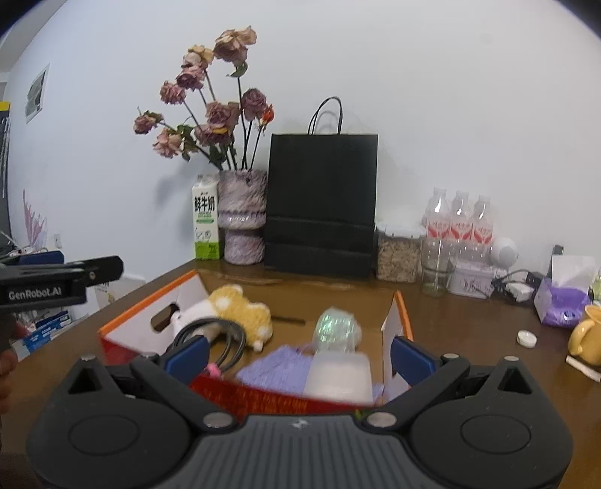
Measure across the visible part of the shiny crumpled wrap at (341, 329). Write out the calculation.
Real size ≈ 5.7 cm
Opposite edges: (314, 330), (360, 329)
Size in pixels = √((360 − 314)² + (330 − 329)²) = 46 px
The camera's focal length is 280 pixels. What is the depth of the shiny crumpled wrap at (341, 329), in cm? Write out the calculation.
Distance = focal length × real size ÷ size in pixels = 280 × 5.7 ÷ 46 = 34.7 cm
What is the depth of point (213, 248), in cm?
73.9
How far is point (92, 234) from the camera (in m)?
1.02
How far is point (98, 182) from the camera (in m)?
0.92
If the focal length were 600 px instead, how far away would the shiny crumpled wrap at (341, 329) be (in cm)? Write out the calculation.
Distance = focal length × real size ÷ size in pixels = 600 × 5.7 ÷ 46 = 74.3 cm
